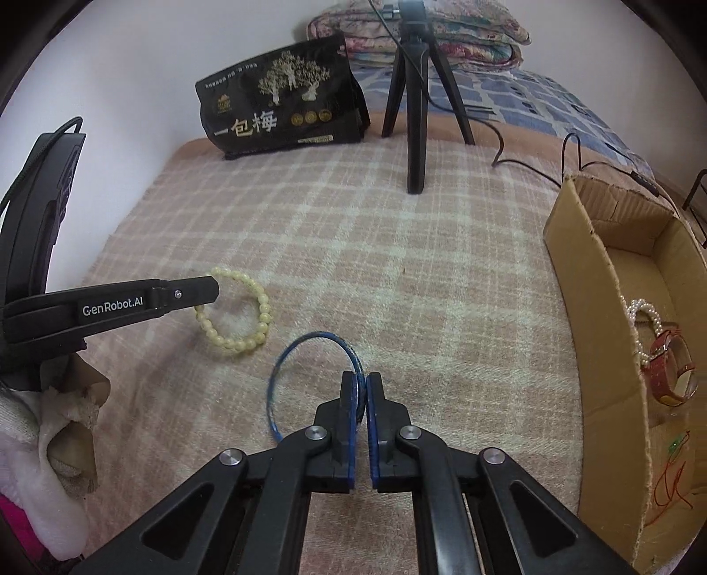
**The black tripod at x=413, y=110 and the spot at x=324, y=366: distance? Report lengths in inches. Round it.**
roughly 9 inches

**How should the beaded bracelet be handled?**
Gently, without stretching it

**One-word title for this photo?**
Robotics

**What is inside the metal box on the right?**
It's cardboard, and holds jewelry

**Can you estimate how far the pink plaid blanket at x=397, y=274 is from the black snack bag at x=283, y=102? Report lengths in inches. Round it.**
roughly 11 inches

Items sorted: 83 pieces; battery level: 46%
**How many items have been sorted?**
83 pieces

